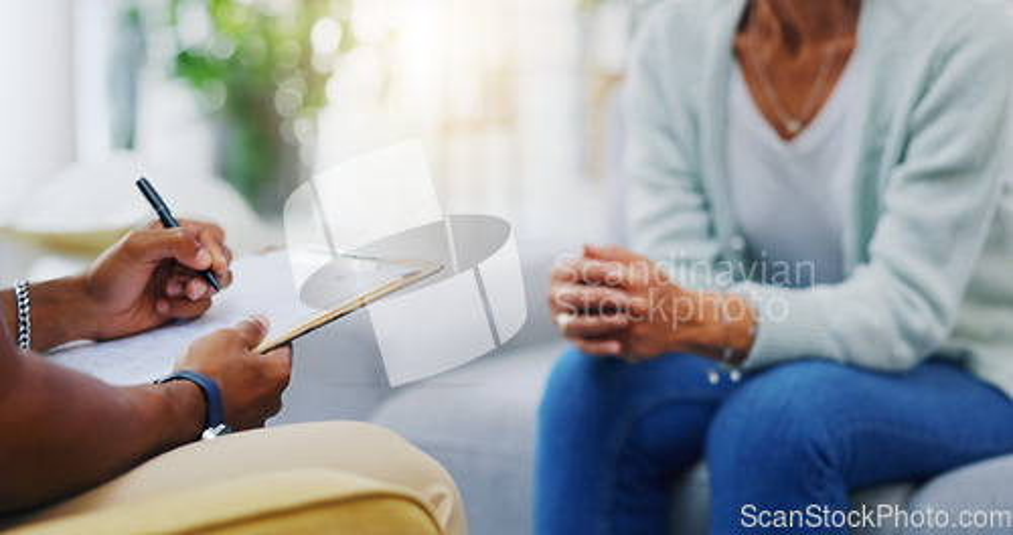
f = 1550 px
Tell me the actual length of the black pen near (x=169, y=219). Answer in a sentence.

I make the black pen near (x=169, y=219) about 13 cm.

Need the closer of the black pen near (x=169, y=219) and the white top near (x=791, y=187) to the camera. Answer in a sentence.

That's the black pen.

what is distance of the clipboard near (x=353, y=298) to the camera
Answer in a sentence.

I'd estimate 143 cm.

